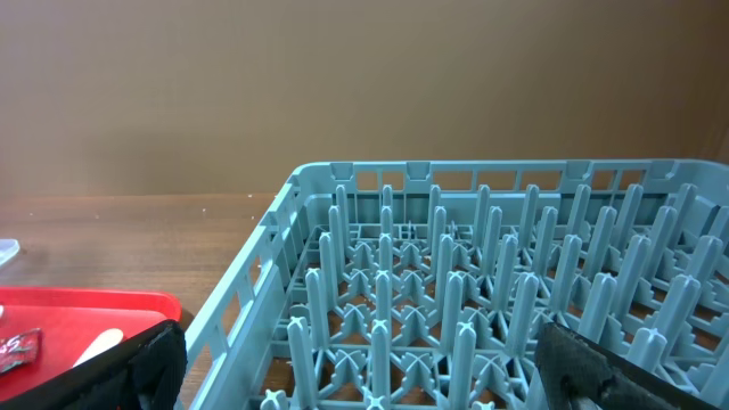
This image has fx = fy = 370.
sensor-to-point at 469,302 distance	37cm
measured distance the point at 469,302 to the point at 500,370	10cm
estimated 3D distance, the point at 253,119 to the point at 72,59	29cm
